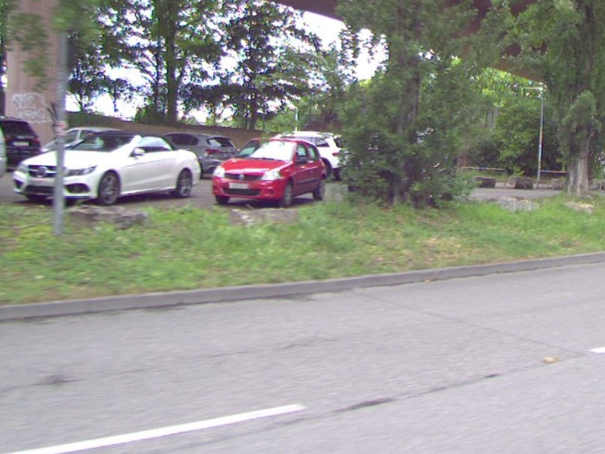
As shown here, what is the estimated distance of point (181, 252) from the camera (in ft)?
31.5

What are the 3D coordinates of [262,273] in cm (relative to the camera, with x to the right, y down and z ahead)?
(-47, 53, 896)

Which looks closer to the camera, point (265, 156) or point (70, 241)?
point (70, 241)

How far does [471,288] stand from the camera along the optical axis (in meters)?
8.87

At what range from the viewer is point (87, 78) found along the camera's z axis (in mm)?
36725

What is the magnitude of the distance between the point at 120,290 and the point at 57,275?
0.67 m

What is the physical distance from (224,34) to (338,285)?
29.1 meters

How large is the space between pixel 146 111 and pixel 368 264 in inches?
1104

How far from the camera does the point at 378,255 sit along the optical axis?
414 inches

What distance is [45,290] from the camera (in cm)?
771

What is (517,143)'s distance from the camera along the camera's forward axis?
3566 cm

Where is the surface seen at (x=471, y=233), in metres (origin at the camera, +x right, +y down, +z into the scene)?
(2.87, 0.11, 12.31)

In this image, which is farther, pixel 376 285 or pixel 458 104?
pixel 458 104

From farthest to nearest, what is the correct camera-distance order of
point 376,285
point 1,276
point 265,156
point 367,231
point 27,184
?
point 265,156, point 27,184, point 367,231, point 376,285, point 1,276

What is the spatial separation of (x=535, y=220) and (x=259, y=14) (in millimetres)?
30875

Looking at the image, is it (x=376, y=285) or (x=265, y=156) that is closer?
(x=376, y=285)

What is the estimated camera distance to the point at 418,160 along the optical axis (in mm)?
14081

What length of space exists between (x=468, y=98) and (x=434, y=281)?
18.7ft

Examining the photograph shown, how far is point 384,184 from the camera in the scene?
1439cm

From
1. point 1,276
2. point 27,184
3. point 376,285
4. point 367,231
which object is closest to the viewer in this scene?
point 1,276

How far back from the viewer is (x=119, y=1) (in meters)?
35.6

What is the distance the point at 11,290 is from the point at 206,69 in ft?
100

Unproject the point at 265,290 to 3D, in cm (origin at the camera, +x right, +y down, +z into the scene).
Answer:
(-41, 69, 865)
